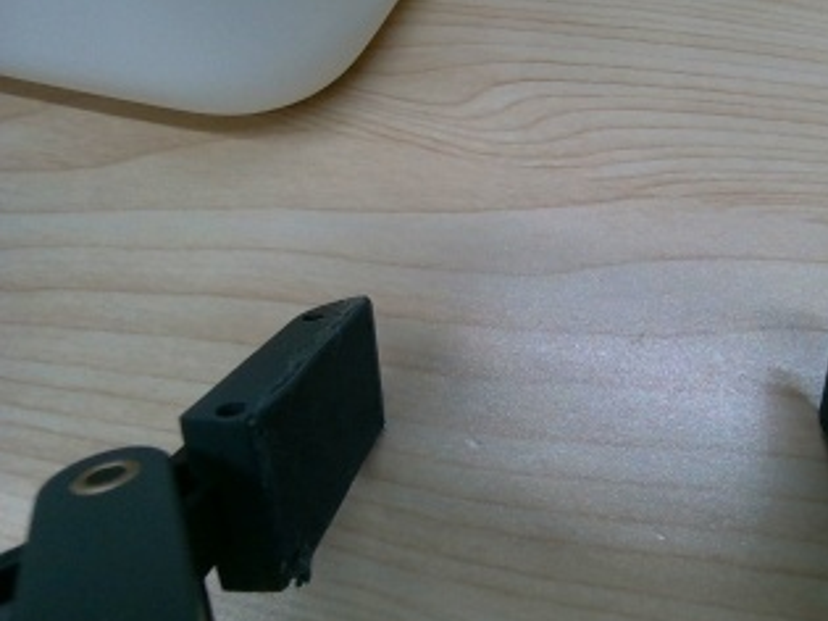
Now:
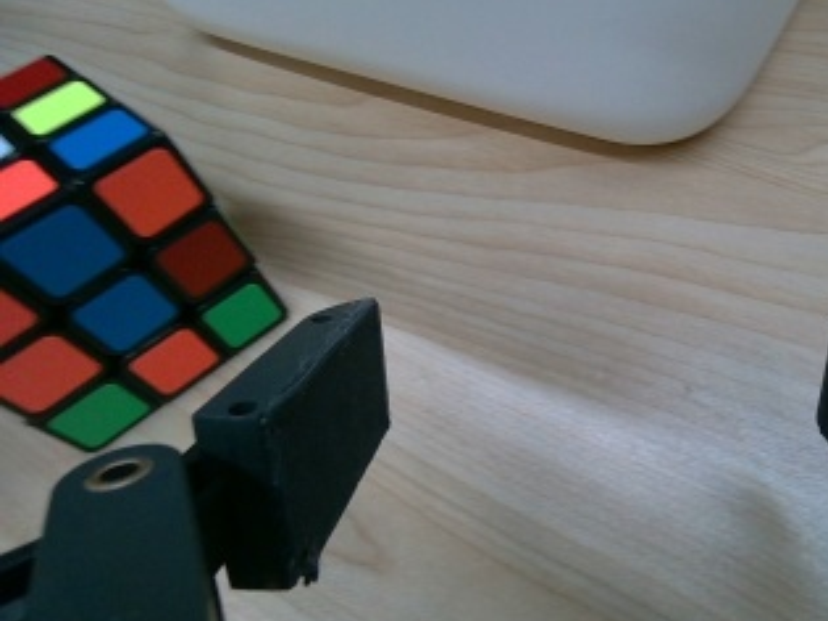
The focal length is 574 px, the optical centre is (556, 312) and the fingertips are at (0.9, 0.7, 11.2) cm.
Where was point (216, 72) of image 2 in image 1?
out of view
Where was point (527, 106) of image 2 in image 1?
[86, 77]
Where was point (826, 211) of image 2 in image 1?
[487, 180]
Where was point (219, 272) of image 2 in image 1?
out of view
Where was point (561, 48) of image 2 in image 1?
out of view
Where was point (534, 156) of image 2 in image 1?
[111, 142]
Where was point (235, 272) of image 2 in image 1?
out of view
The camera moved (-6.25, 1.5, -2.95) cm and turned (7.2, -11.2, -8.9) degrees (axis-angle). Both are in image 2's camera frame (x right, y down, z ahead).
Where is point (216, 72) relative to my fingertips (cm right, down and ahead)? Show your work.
Match in image 1: out of view, so can't triangulate
Depth ≈ 23.0 cm
Right of the camera ≈ -13.8 cm
Down from the camera ≈ -9.7 cm
From the fingertips = (right, down, depth) - fingertips = (-13.8, -9.7, 23.0) - (0.9, 0.7, 11.2) = (-14.7, -10.4, 11.8) cm
Between the fingers? no
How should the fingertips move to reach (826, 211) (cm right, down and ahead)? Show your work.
Match in image 1: (487, 180)
Lens distortion: small
With the camera's turn undone = (487, 180) rotated by (-7.2, 11.2, 8.9) degrees = (615, 254)
Parallax in x = 615 - 826 = -211 px
Pixels from centre = 615 - 556 = 59 px
Depth = (focal length * move right - pixels from centre * move ahead) / parallax = (574 * (-6.25) - 59 * (-2.95)) / (-211) = (-3587.5 - (-174.05)) / (-211) = -3413.45 / (-211) = 16.2 cm
Right of the camera = (x - centre x) * depth / focal length = (826 - 556) * 16.2 / 574 = 7.6 cm
Down from the camera = (y - centre y) * depth / focal length = (211 - 312) * 16.2 / 574 = -2.9 cm
From the fingertips = (right, down, depth) - fingertips = (7.6, -2.9, 16.2) - (0.9, 0.7, 11.2) = (6.7, -3.6, 5.0) cm
Between the fingers? no
